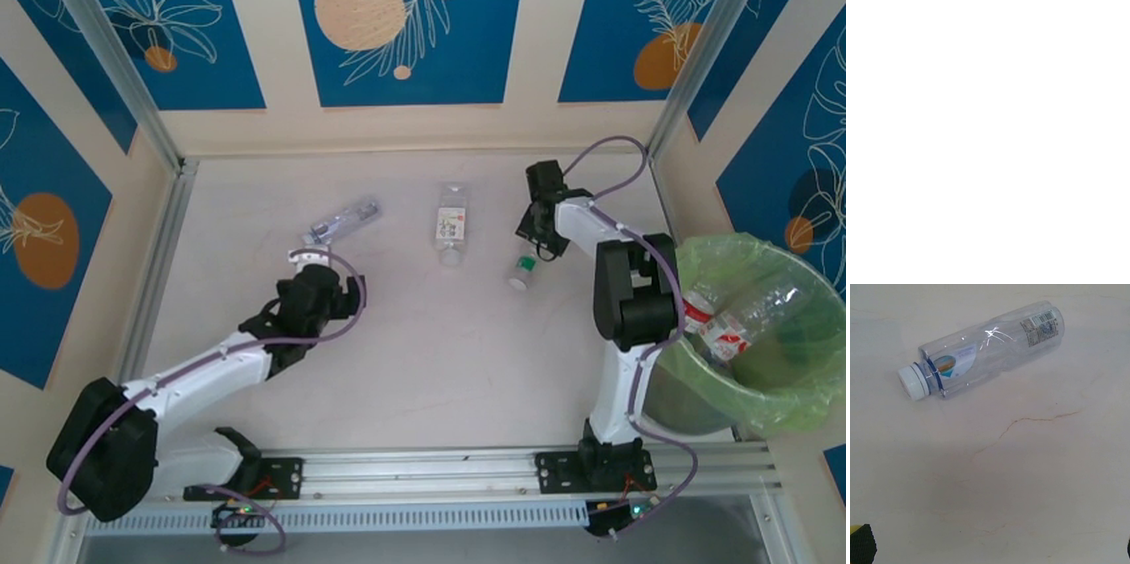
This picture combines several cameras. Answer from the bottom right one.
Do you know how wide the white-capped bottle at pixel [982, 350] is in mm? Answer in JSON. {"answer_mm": 53}
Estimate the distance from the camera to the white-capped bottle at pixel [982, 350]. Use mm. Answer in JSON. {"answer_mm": 249}
